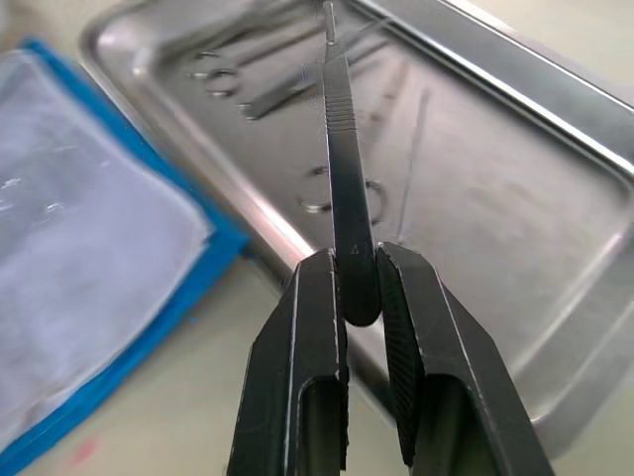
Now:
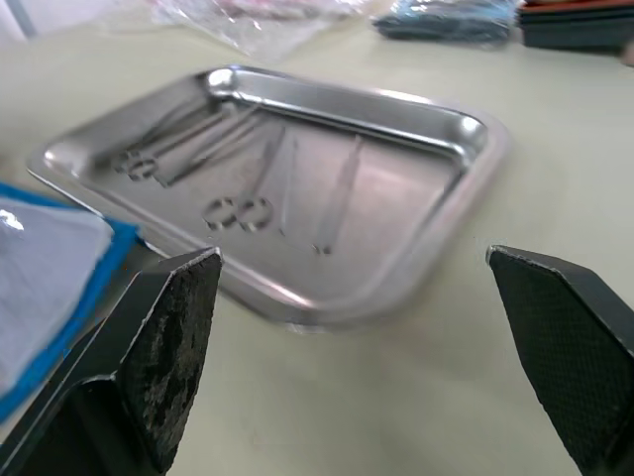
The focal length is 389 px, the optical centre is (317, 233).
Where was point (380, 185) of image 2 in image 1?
[528, 204]
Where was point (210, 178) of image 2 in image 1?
[308, 124]
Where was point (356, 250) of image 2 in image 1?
[490, 302]
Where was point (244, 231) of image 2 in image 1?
hidden
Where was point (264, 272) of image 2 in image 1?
hidden
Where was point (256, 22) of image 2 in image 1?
out of view
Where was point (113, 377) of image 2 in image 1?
on the gripper
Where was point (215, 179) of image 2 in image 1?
[315, 128]
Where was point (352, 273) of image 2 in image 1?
hidden
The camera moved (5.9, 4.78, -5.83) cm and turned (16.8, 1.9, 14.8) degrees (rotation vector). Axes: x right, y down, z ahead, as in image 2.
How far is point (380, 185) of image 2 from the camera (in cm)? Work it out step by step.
Match in image 1: (528, 204)
Lens distortion: small
With the camera's turn undone = (528, 204) rotated by (-16.8, -1.9, -14.8) degrees = (512, 266)
Disparity in x = 512 - 380 = 132 px
Pixels from centre = 512 - 317 = 195 px
Depth = (focal length * move right - pixels from centre * move ahead) / disparity = (389 * 5.9 - 195 * (-5.83)) / 132 = (2295.1 - (-1136.85)) / 132 = 3431.95 / 132 = 26.0 cm
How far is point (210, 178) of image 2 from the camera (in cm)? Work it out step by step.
Match in image 1: (308, 124)
Lens distortion: small
With the camera's turn undone = (308, 124) rotated by (-16.8, -1.9, -14.8) degrees = (283, 247)
Disparity in x = 283 - 210 = 73 px
Pixels from centre = 283 - 317 = -34 px
Depth = (focal length * move right - pixels from centre * move ahead) / disparity = (389 * 5.9 - (-34) * (-5.83)) / 73 = (2295.1 - 198.22) / 73 = 2096.88 / 73 = 28.7 cm
